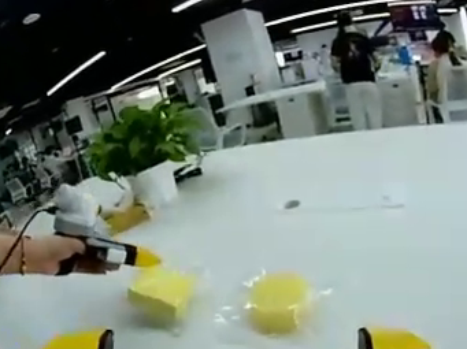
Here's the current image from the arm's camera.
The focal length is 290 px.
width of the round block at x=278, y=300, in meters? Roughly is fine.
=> 0.08 m.
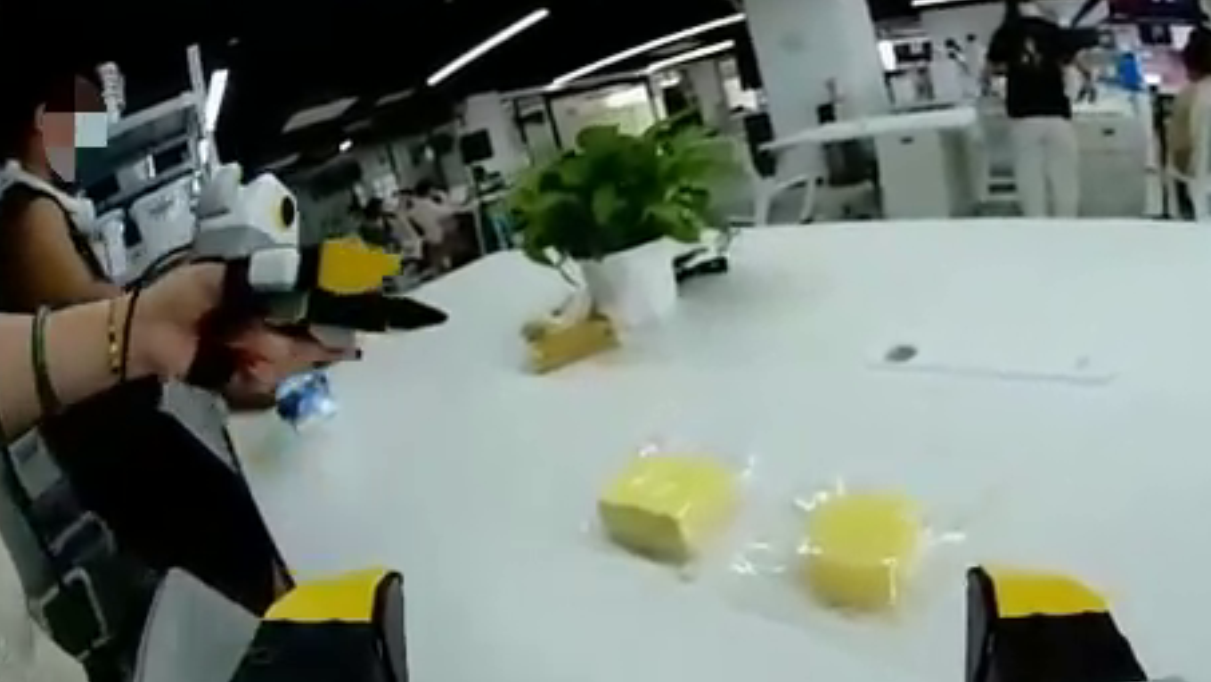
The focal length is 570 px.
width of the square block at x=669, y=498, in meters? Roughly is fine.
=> 0.10 m.
